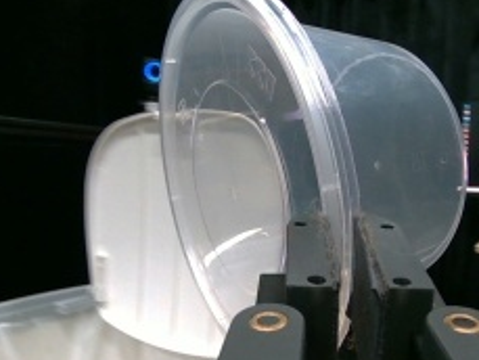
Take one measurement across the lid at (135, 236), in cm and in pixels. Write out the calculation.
Physical size ~ 15.6 cm
Endpoints: (103, 133), (170, 347)
Size in the image = sqrt((170 - 103)**2 + (347 - 133)**2) = 224 px
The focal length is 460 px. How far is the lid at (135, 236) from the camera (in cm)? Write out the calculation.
Depth = focal length * physical size / size in the image = 460 * 15.6 / 224 = 32.0 cm
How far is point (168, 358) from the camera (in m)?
0.308
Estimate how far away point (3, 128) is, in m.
1.017
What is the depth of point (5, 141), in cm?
103.8
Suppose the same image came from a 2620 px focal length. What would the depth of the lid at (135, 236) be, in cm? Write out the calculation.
Depth = focal length * physical size / size in the image = 2620 * 15.6 / 224 = 182.5 cm
